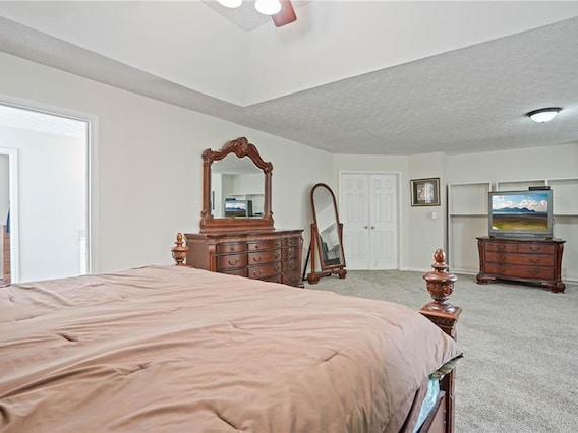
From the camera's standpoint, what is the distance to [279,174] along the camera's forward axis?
528 centimetres

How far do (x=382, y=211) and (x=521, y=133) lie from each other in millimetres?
2744

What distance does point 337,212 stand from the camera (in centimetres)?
632

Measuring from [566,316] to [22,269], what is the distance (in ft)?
22.5

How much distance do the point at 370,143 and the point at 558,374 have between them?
13.6ft

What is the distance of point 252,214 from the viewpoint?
4712 millimetres

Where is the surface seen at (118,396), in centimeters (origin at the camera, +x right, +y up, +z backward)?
(-34, -36, -67)

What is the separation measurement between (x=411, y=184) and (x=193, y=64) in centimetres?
504

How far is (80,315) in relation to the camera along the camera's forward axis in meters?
1.19

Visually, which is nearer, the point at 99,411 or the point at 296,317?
the point at 99,411

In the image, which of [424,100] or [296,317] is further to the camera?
[424,100]

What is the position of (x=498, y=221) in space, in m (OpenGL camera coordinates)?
(3.52, -0.08, -5.49)

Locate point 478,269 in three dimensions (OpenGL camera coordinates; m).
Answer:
(3.62, -1.02, -6.24)

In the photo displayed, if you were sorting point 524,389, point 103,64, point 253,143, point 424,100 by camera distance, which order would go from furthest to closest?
point 253,143 → point 424,100 → point 103,64 → point 524,389

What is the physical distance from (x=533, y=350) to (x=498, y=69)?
239cm

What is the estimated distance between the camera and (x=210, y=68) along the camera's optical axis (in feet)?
10.6

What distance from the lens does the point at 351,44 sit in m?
2.83

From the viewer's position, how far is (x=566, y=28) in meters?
2.15

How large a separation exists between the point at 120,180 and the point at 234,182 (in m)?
1.52

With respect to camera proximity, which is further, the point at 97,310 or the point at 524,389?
the point at 524,389

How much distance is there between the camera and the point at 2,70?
2.49m

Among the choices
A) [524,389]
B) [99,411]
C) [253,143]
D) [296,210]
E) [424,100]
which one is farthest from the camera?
[296,210]

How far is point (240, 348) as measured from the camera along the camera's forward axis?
0.89 m
